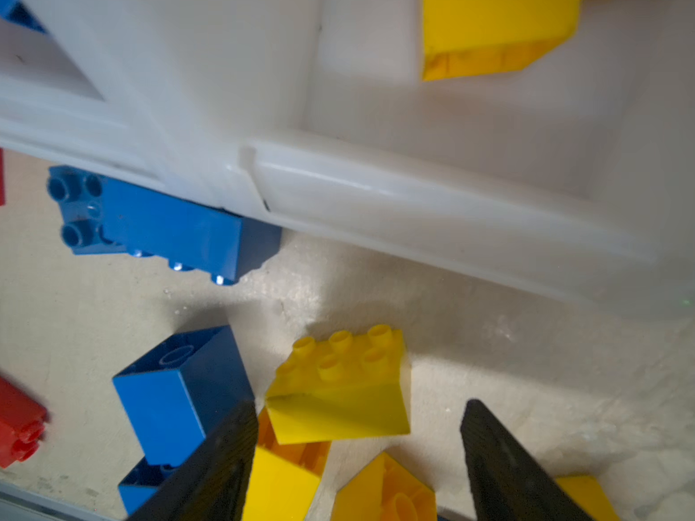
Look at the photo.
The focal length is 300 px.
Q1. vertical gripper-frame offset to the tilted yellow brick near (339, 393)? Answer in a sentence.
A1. Relative to where the jaws point in the wrist view, the tilted yellow brick near (339, 393) is 2 millimetres up.

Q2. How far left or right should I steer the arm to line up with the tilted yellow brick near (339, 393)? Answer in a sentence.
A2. The side offset from the fingertips to the tilted yellow brick near (339, 393) works out to 6 millimetres to the left.

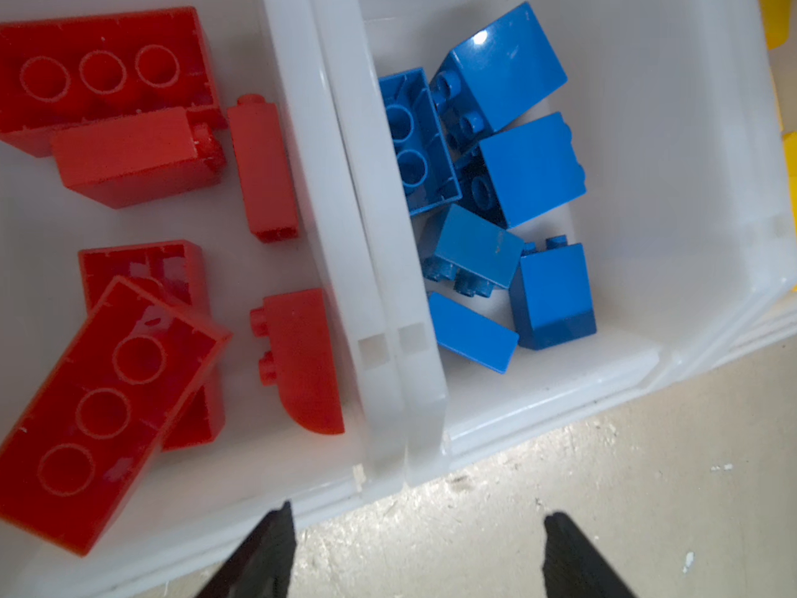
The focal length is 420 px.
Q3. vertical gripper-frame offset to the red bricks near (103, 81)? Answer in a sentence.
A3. Relative to where the jaws point in the wrist view, the red bricks near (103, 81) are 86 millimetres up.

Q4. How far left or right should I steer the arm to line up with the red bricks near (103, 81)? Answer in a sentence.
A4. The side offset from the fingertips to the red bricks near (103, 81) works out to 102 millimetres to the left.

